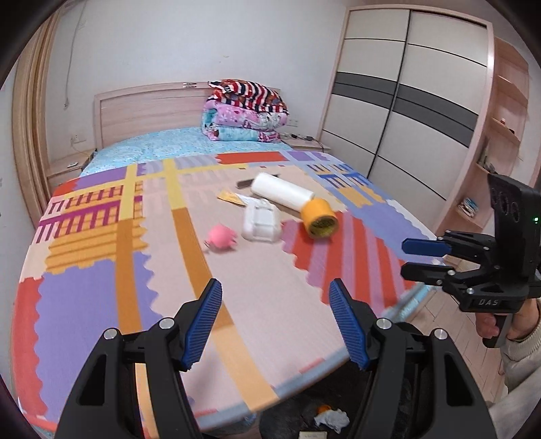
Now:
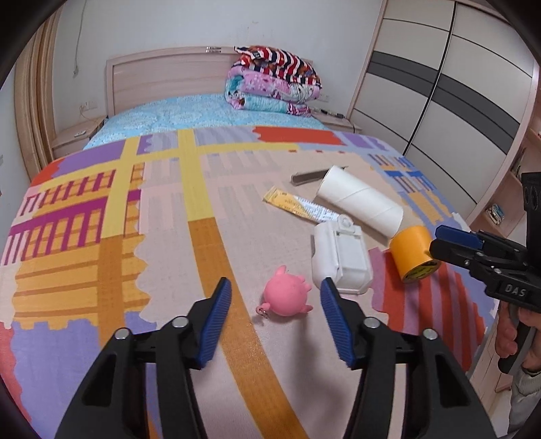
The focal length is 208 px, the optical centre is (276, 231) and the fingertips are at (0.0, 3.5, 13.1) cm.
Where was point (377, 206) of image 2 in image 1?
[293, 194]
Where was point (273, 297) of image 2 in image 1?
[212, 236]
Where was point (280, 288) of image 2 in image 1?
[217, 232]
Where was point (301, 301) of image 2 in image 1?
[228, 238]
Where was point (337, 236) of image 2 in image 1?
[256, 209]
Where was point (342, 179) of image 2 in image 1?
[266, 179]
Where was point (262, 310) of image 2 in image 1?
[206, 243]
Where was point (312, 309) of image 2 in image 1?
[236, 245]
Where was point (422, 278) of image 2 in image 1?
[329, 235]
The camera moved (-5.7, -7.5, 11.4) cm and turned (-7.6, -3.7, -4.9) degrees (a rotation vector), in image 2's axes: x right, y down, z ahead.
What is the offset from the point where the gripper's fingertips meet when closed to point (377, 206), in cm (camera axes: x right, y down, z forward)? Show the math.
In image 1: (293, 194)
Lens distortion: too large to triangulate
Depth ≈ 20.1 cm
Right of the camera ≈ 10.8 cm
Down from the camera ≈ -2.6 cm
From the fingertips = (right, down, depth) - fingertips = (10.8, -2.6, 20.1) - (0.0, 3.5, 13.1) = (10.8, -6.1, 7.0) cm
Between the fingers? no
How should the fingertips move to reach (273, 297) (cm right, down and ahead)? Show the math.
In image 1: (212, 236)
Lens distortion: small
Corrected for the turn = (212, 236) rotated by (7.6, 3.7, 4.9) degrees = (227, 204)
Shift in y = 204 - 297 = -93 px
Pixels from centre = 204 - 231 = -27 px
Depth = (focal length × move down - pixels from centre × move ahead) / shift = (208 × (-7.5) - (-27) × 11.4) / (-93) = (-1560 - (-307.8)) / (-93) = -1252.2 / (-93) = 13.5 cm
Right of the camera ≈ -0.2 cm
Down from the camera ≈ 4.5 cm
From the fingertips = (right, down, depth) - fingertips = (-0.2, 4.5, 13.5) - (0.0, 3.5, 13.1) = (-0.2, 1.0, 0.4) cm
Between the fingers? maybe
